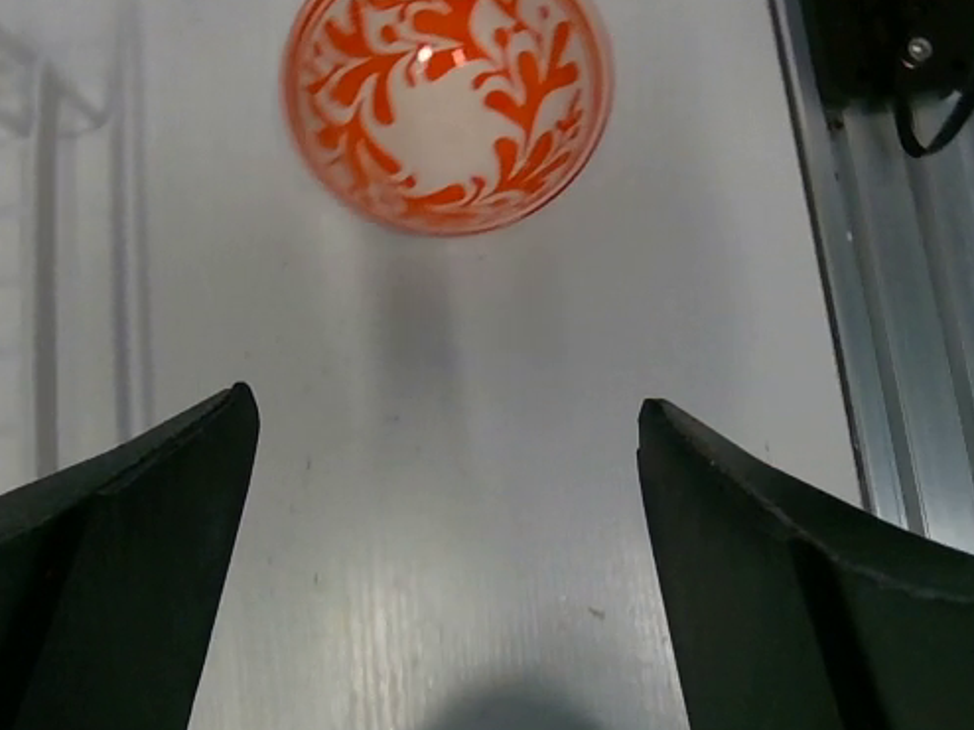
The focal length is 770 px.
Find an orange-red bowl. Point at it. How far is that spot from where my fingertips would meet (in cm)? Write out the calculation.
Where the fingertips would meet: at (445, 414), depth ≈ 14.9 cm
Orange-red bowl: at (444, 79), depth ≈ 31.4 cm
Forward = object depth − fingertip depth = 31.4 − 14.9 = 16.5 cm
Right of the fingertips ≈ -0.7 cm
Down from the fingertips ≈ -11.6 cm
Total distance = √(forward² + right² + down²) = √(16.5² + (-0.7)² + (-11.6)²) = 20.2 cm
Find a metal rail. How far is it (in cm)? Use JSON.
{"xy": [913, 298], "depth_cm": 31.2}
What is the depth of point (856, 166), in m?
0.321
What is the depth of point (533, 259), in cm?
31.7
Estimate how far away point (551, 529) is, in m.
0.301
